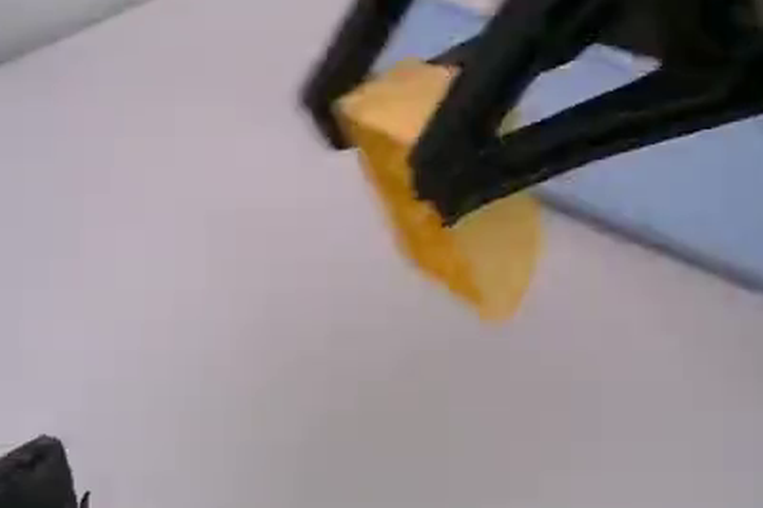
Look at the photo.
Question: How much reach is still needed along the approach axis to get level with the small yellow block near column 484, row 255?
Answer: 0.055 meters.

